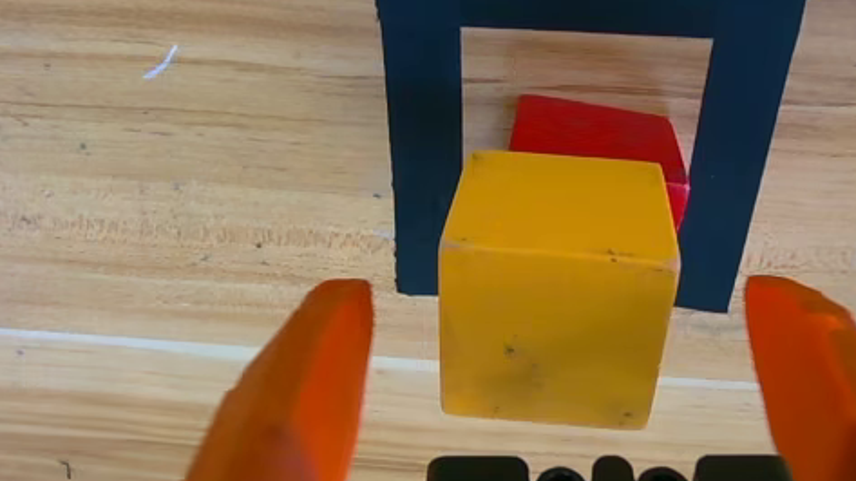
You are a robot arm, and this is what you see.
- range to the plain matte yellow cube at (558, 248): 11.8 cm
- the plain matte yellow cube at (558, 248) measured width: 4.0 cm
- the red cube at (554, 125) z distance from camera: 17.5 cm
